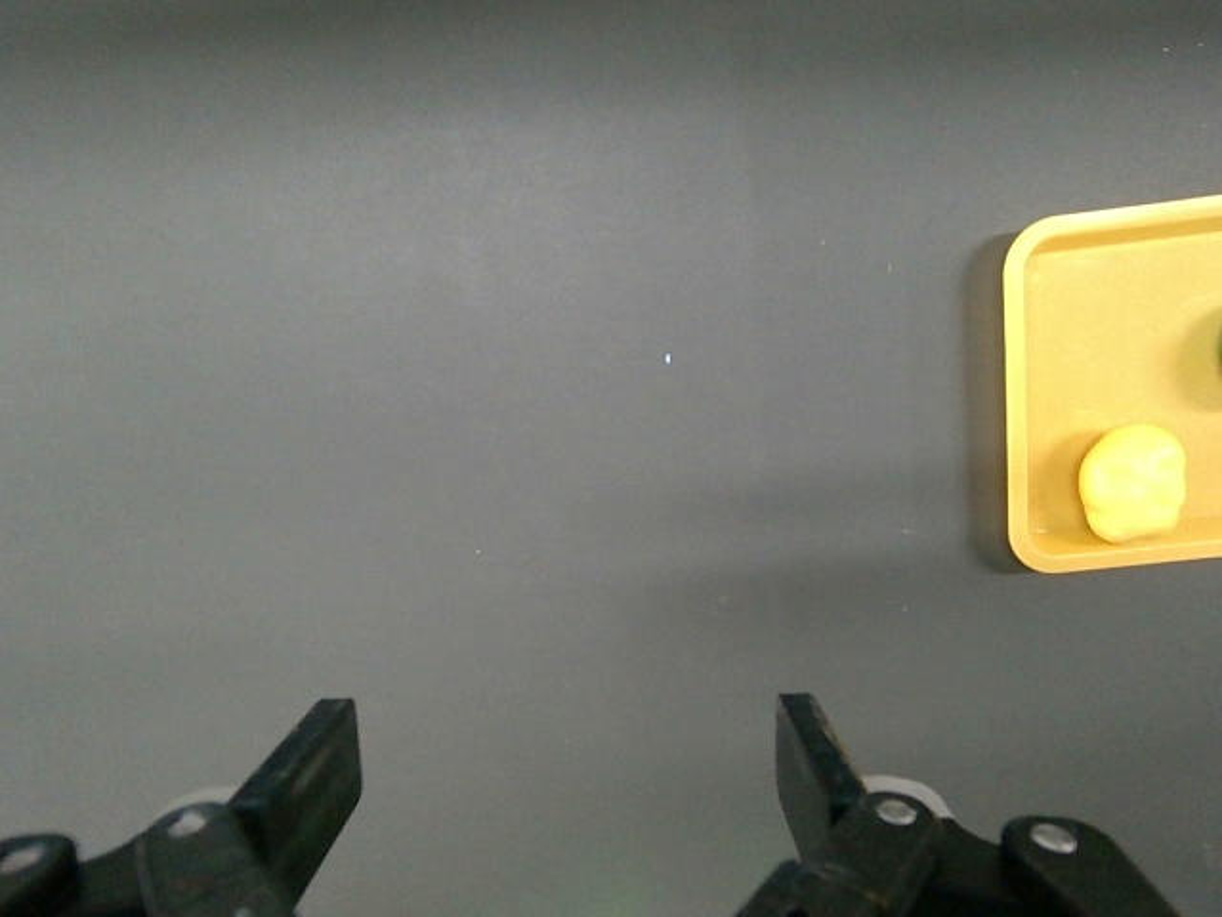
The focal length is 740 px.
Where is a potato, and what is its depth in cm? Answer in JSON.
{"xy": [1131, 482], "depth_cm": 52.6}
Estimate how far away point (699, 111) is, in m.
0.533
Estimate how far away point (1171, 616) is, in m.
0.593
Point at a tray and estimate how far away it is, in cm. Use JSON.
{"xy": [1119, 289], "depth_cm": 54.4}
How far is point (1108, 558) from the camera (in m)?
0.559
